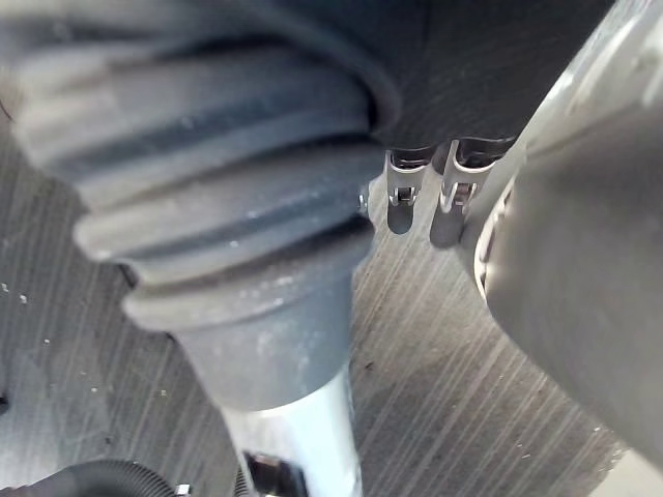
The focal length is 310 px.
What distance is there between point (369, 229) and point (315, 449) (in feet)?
0.147

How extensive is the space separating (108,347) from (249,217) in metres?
0.894

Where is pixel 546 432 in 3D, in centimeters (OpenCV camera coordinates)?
(38.3, 29.5, 54.3)

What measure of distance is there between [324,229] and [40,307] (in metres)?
1.041

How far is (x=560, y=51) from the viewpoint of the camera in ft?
0.212

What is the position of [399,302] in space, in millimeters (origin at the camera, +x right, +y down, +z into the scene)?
(136, 76, 571)

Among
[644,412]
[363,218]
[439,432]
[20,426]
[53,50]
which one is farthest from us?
[20,426]

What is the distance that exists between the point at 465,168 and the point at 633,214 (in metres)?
0.067

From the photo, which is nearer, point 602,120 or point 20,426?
point 602,120

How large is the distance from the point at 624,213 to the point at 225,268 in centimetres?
16.4

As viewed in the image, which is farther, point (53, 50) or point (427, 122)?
point (427, 122)

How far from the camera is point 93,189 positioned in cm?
4.8

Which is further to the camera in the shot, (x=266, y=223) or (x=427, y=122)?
(x=427, y=122)

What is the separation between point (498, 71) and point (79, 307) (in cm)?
95.8

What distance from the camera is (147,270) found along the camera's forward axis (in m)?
0.051

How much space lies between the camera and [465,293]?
54.8 centimetres

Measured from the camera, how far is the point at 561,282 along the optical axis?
0.519ft

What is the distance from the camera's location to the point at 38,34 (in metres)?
0.039

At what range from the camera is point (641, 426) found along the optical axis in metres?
0.124

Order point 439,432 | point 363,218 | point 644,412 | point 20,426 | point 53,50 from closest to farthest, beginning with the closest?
point 53,50 < point 363,218 < point 644,412 < point 439,432 < point 20,426

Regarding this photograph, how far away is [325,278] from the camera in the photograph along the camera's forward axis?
55 mm

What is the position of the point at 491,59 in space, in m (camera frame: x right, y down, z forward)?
(0.034, -0.041, 0.064)

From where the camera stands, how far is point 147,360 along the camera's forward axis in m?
0.729
